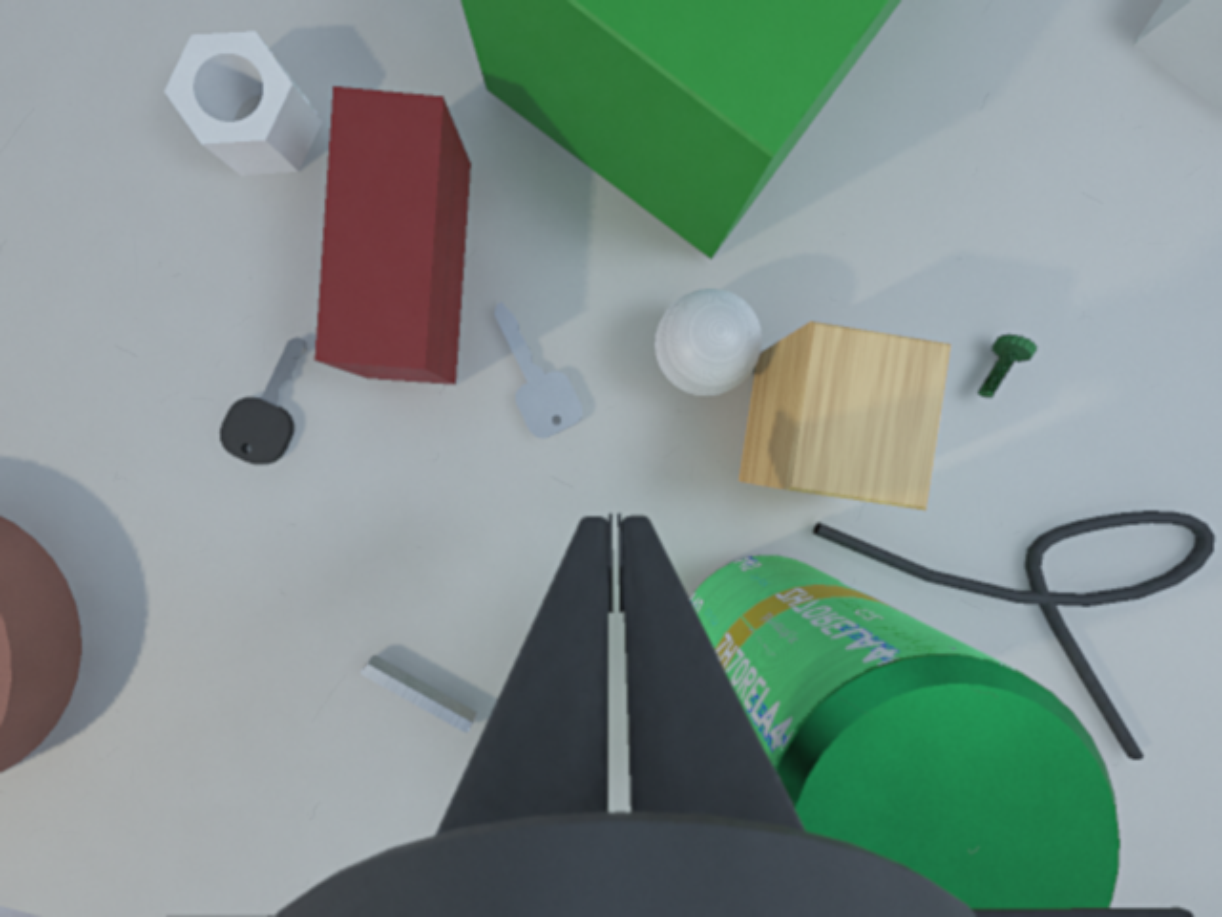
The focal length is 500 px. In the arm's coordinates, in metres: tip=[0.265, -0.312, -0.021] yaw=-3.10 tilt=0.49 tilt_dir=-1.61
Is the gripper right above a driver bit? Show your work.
Driver bit: at (419, 694)
Going straight down, the gripper lands at: (607, 506)
Error right in the picture ≈ -0.074 m
Error up in the picture ≈ -0.070 m
Picture right, in the arm's axes = (cos(yaw), sin(yaw)) = (cos(-3.10), sin(-3.10)) = (-0.999, -0.042)
Picture up, in the arm's axes = (-sin(yaw), cos(yaw)) = (0.042, -0.999)
Move = error right * picture right + error up * picture up = -0.074 * (-0.999, -0.042) + (-0.070) * (0.042, -0.999) = (0.071, 0.073) m
Target = tip + move = (0.265, -0.312) + (0.071, 0.073) = (0.336, -0.239) m
Length of the move = sqrt(0.071^2 + 0.073^2) = 0.102 m
Lined up (within 0.02 m)? 0.102 >= 0.02, so no
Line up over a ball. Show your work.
Ball: at (709, 342)
Going straight down, the gripper lands at: (607, 506)
Error right in the picture ≈ 0.034 m
Error up in the picture ≈ 0.059 m
Picture right, in the arm's axes = (cos(yaw), sin(yaw)) = (cos(-3.10), sin(-3.10)) = (-0.999, -0.042)
Picture up, in the arm's axes = (-sin(yaw), cos(yaw)) = (0.042, -0.999)
Move = error right * picture right + error up * picture up = 0.034 * (-0.999, -0.042) + 0.059 * (0.042, -0.999) = (-0.031, -0.060) m
Target = tip + move = (0.265, -0.312) + (-0.031, -0.060) = (0.234, -0.372) m
Length of the move = sqrt((-0.031)^2 + (-0.060)^2) = 0.068 m
Lined up before moving (within 0.02 m)? 0.068 >= 0.02, so no
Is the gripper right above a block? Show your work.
Block: at (846, 415)
Going straight down, the gripper lands at: (607, 506)
Error right in the picture ≈ 0.072 m
Error up in the picture ≈ 0.033 m
Picture right, in the arm's axes = (cos(yaw), sin(yaw)) = (cos(-3.10), sin(-3.10)) = (-0.999, -0.042)
Picture up, in the arm's axes = (-sin(yaw), cos(yaw)) = (0.042, -0.999)
Move = error right * picture right + error up * picture up = 0.072 * (-0.999, -0.042) + 0.033 * (0.042, -0.999) = (-0.071, -0.036) m
Target = tip + move = (0.265, -0.312) + (-0.071, -0.036) = (0.194, -0.348) m
Length of the move = sqrt((-0.071)^2 + (-0.036)^2) = 0.080 m
Lined up (within 0.02 m)? 0.080 >= 0.02, so no
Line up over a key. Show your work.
Key: at (539, 386)
Going straight down, the gripper lands at: (607, 506)
Error right in the picture ≈ -0.026 m
Error up in the picture ≈ 0.049 m
Picture right, in the arm's axes = (cos(yaw), sin(yaw)) = (cos(-3.10), sin(-3.10)) = (-0.999, -0.042)
Picture up, in the arm's axes = (-sin(yaw), cos(yaw)) = (0.042, -0.999)
Move = error right * picture right + error up * picture up = -0.026 * (-0.999, -0.042) + 0.049 * (0.042, -0.999) = (0.028, -0.048) m
Target = tip + move = (0.265, -0.312) + (0.028, -0.048) = (0.293, -0.360) m
Length of the move = sqrt(0.028^2 + (-0.048)^2) = 0.056 m
Lined up before moving (within 0.02 m)? 0.056 >= 0.02, so no
